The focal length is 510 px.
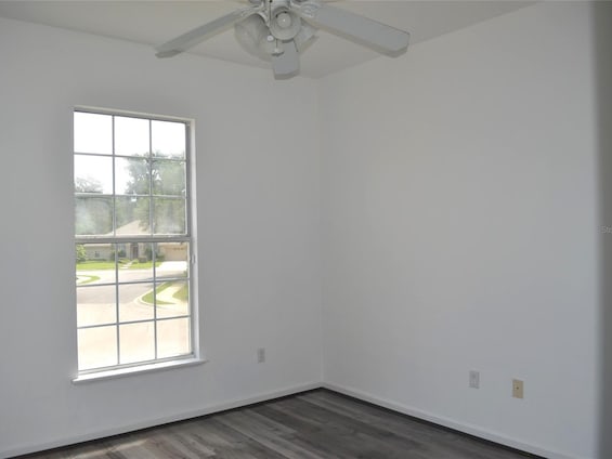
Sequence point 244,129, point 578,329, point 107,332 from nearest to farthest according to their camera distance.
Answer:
point 578,329 < point 107,332 < point 244,129

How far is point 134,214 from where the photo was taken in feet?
11.9

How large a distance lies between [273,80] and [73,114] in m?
1.69

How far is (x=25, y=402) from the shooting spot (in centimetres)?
310

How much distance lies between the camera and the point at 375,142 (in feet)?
13.4

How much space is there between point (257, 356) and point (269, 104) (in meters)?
2.10

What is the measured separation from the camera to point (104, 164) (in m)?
3.50

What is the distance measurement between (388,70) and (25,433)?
3531 mm

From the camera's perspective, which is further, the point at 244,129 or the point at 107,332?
the point at 244,129

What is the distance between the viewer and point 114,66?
137 inches

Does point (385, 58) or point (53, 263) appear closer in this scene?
point (53, 263)

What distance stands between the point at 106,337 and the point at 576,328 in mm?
2975

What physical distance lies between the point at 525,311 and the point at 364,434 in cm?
133

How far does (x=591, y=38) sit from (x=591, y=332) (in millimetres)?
1615

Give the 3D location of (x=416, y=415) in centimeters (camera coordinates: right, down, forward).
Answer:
(80, 135, 374)

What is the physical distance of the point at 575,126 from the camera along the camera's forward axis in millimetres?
2915

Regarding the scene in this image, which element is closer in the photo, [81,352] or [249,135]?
[81,352]

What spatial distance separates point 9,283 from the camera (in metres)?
3.08

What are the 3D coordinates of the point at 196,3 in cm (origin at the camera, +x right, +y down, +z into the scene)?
(-63, -129, 290)

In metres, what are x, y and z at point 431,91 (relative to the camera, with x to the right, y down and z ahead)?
(0.89, -0.98, 3.66)

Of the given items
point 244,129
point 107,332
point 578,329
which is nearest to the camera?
point 578,329

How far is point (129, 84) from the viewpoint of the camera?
3543 mm

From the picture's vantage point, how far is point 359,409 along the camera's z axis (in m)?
3.96
